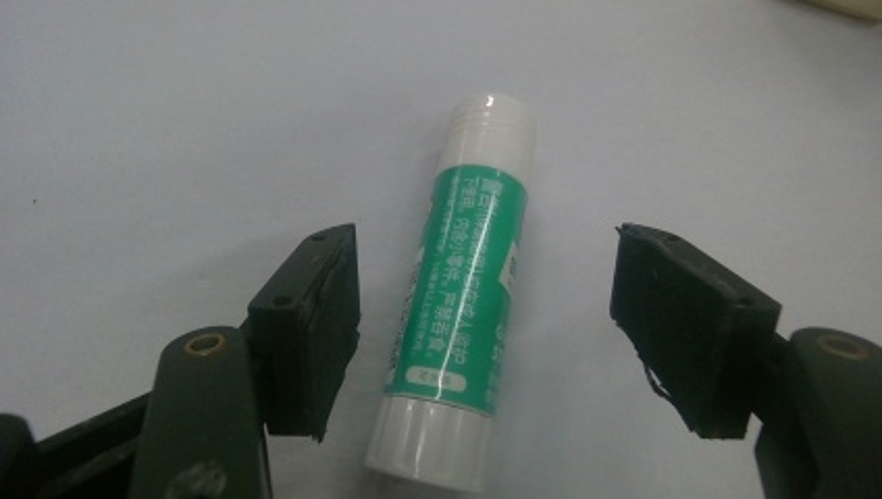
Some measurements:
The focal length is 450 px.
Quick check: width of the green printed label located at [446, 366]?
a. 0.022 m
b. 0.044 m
a. 0.022 m
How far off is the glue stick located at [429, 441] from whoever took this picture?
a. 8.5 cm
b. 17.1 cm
a. 8.5 cm
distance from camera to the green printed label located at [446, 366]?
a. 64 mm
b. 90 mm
b. 90 mm
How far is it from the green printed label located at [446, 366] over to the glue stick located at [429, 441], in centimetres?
1.4 cm
